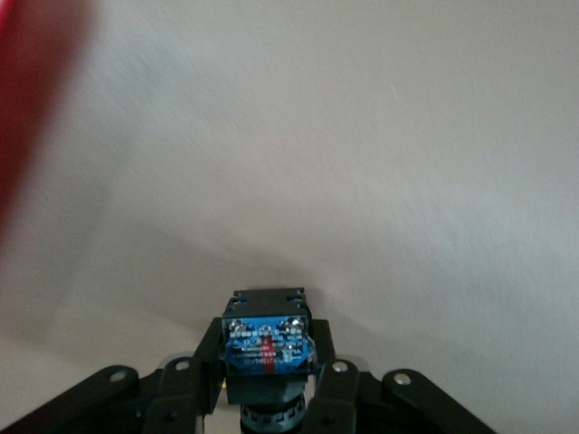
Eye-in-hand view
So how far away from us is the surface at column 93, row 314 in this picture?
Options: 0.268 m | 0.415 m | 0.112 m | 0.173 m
0.173 m
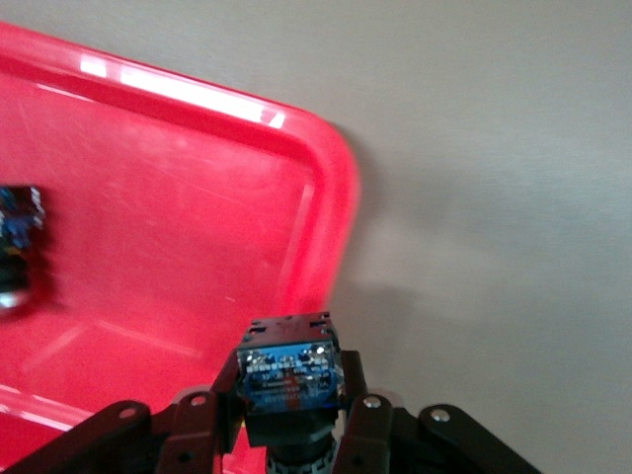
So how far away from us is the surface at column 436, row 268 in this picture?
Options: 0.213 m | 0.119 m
0.213 m
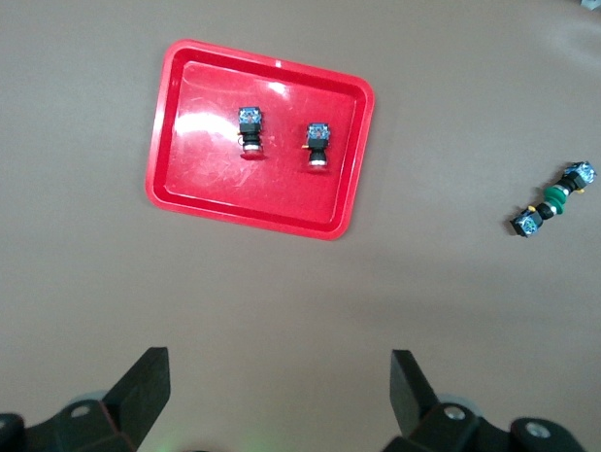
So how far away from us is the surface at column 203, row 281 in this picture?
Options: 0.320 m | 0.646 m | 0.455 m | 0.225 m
0.646 m
